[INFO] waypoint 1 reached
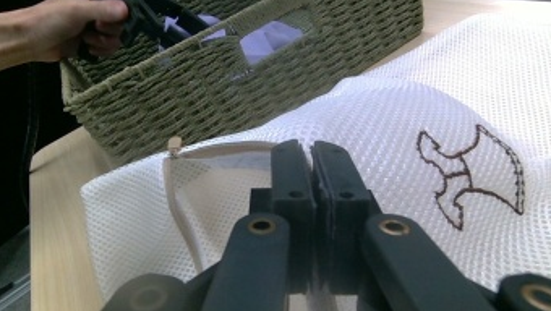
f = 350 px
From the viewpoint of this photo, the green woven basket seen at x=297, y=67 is 35.4 centimeters away.
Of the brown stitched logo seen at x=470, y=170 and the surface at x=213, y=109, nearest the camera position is the brown stitched logo seen at x=470, y=170.
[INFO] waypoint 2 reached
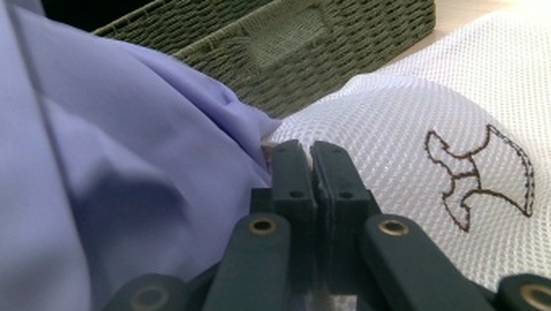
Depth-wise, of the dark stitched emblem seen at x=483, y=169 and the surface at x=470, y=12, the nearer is the dark stitched emblem seen at x=483, y=169.
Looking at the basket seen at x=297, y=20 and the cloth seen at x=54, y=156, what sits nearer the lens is the cloth.
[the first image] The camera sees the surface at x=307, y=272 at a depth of 8.4 centimeters.
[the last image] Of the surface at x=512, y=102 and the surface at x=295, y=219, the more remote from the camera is the surface at x=512, y=102.
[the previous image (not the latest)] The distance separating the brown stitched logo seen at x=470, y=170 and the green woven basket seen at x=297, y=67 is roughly 21.2 centimeters.
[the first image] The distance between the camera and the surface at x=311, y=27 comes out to 34.8 centimeters.
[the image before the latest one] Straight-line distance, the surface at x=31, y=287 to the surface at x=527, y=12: 56.2 centimeters.
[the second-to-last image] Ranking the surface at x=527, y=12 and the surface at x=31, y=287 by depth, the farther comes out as the surface at x=527, y=12.
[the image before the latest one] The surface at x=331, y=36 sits 35.9 centimeters from the camera.
